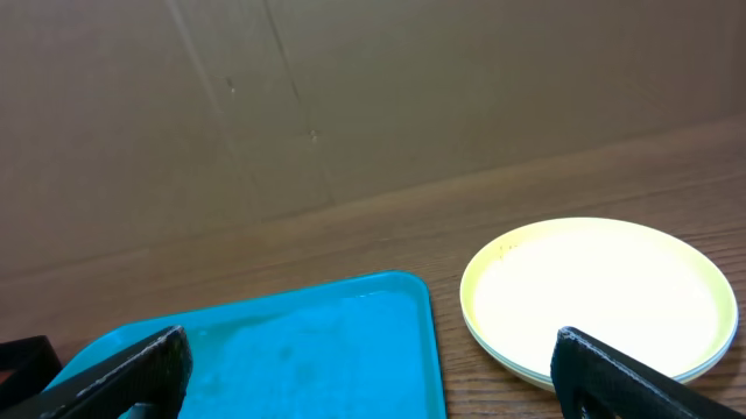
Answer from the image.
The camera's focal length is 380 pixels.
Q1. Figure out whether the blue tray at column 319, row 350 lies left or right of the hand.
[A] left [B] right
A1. A

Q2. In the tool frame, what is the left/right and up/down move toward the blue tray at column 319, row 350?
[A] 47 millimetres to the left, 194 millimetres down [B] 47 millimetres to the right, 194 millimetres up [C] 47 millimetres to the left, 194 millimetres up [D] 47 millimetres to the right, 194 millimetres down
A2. A

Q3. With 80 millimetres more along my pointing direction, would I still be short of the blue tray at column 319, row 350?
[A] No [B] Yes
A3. B

